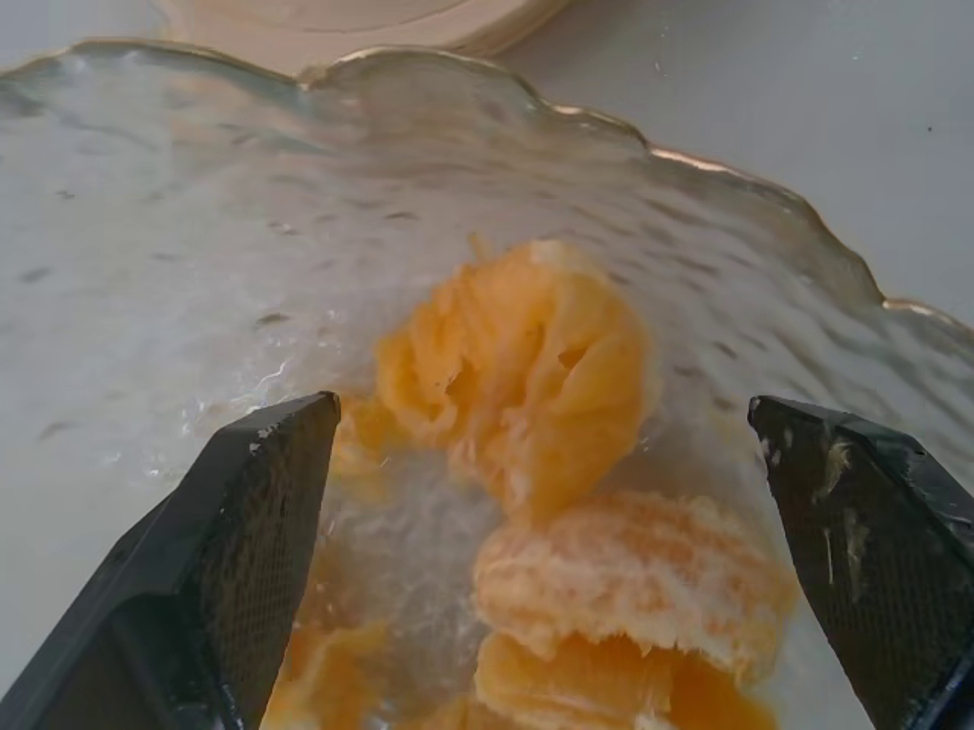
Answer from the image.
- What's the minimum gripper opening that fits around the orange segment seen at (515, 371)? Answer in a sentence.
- Side to side, the width of the orange segment seen at (515, 371) is about 4.8 cm.
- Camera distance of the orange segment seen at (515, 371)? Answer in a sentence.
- As far as I can tell, the orange segment seen at (515, 371) is 10.8 cm from the camera.
